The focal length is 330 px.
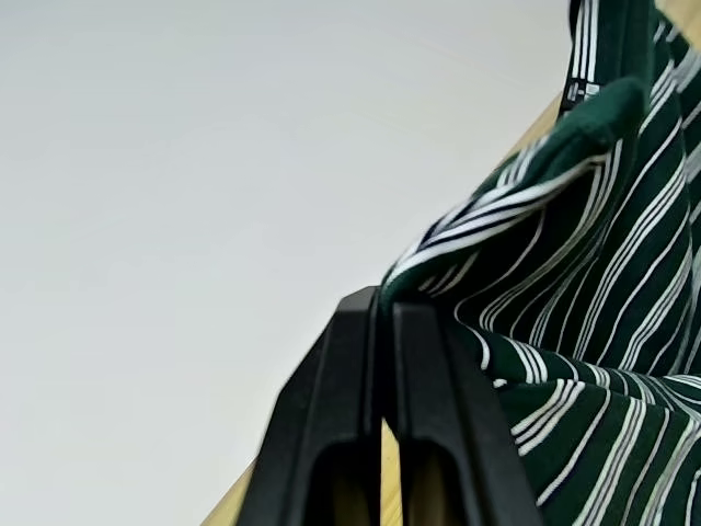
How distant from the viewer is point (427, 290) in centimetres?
7.5

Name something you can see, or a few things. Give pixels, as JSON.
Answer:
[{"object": "T-shirt", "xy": [570, 285]}]

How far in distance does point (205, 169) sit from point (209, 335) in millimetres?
270

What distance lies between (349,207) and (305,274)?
146mm

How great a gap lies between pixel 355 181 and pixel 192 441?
1.676 feet

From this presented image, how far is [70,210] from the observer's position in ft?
1.48

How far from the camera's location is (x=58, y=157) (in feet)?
1.46

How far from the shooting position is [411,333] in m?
0.07

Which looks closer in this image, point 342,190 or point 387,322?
point 387,322

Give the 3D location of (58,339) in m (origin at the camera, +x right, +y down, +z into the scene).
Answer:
(-0.409, 0.073, 0.451)

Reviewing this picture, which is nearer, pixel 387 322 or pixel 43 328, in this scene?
pixel 387 322

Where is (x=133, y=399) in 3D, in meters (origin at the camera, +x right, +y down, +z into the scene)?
(-0.333, 0.169, 0.491)

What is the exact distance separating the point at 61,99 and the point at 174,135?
142 millimetres

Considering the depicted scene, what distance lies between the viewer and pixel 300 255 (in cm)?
58.7

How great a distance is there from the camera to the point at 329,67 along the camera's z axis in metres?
0.57

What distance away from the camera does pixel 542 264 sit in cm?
9.2

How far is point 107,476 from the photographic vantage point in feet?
1.61
